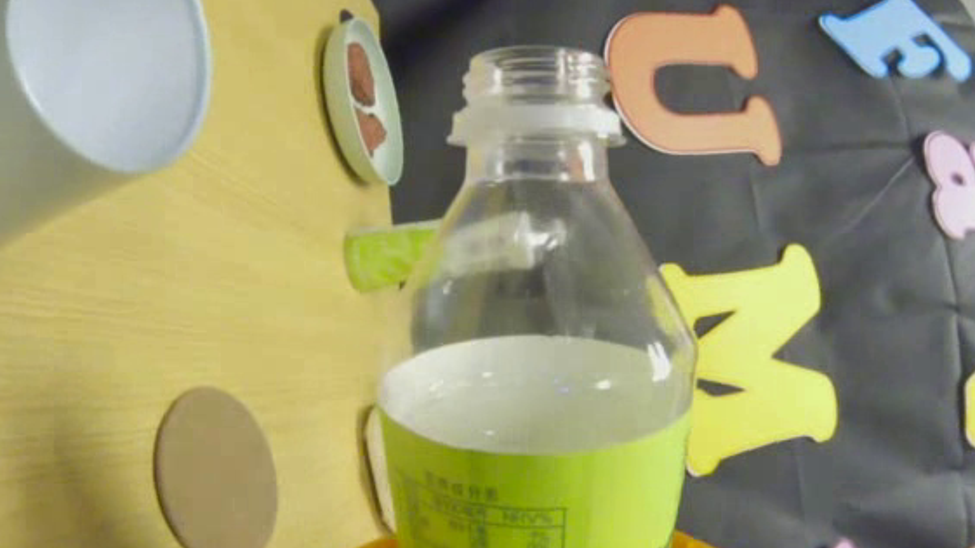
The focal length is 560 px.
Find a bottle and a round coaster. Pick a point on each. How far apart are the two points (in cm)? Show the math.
Bottle: pixel (537, 378), depth ≈ 9.1 cm
Round coaster: pixel (214, 453), depth ≈ 27.8 cm
Gap across the image ≈ 20.7 cm
Depth gap = 27.8 − 9.1 = 18.7 cm
Distance = √(gap across the image² + depth gap²) = √(20.7² + 18.7²) = 27.9 cm
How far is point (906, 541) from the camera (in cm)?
76.4
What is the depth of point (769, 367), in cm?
79.9
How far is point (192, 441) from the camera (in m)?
0.257
